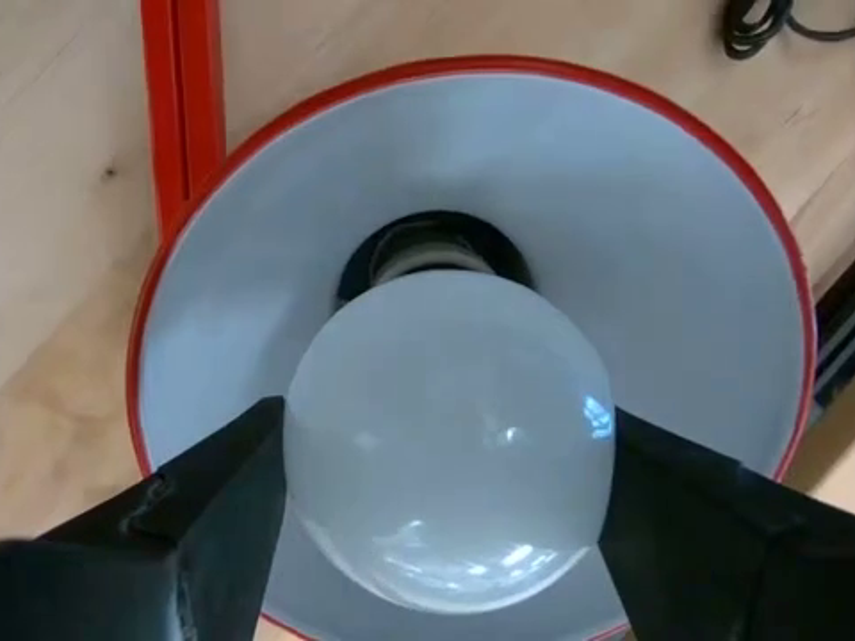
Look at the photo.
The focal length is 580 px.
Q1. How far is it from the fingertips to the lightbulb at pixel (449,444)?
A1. about 2.1 centimeters

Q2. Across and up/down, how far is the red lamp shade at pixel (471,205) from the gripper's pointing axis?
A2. right: 0.6 centimeters, up: 3.9 centimeters

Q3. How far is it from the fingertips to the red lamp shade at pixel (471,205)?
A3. about 4.0 centimeters

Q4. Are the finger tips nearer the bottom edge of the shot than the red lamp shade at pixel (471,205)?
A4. yes

